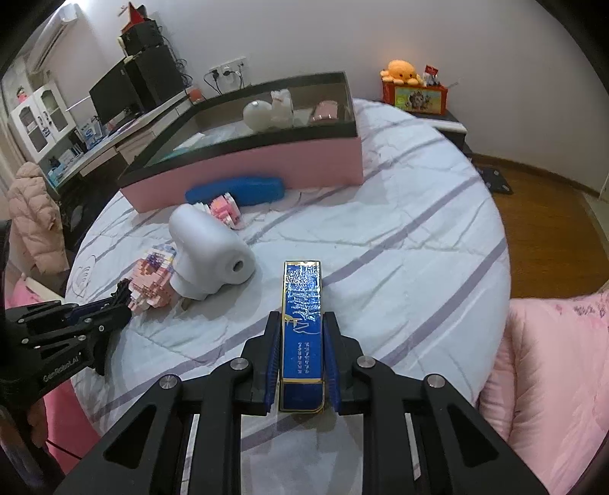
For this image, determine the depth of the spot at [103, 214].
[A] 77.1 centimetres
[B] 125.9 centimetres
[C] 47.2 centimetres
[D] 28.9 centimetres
[D]
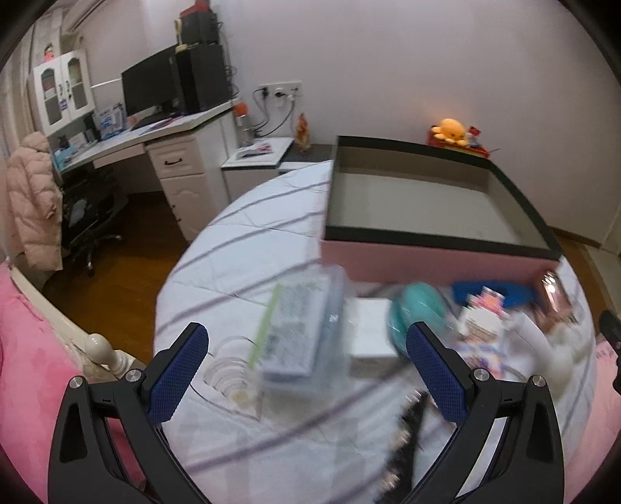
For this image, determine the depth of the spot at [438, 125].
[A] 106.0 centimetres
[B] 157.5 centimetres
[A]
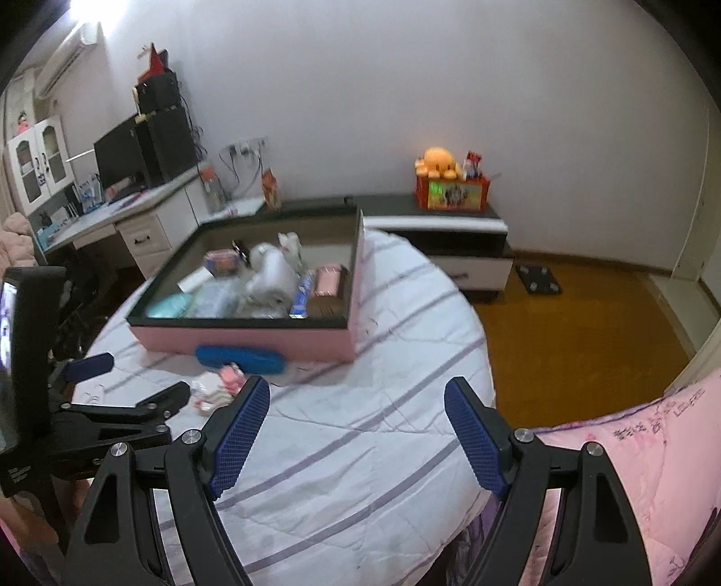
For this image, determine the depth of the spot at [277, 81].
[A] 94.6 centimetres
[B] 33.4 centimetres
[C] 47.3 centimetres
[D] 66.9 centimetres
[A]
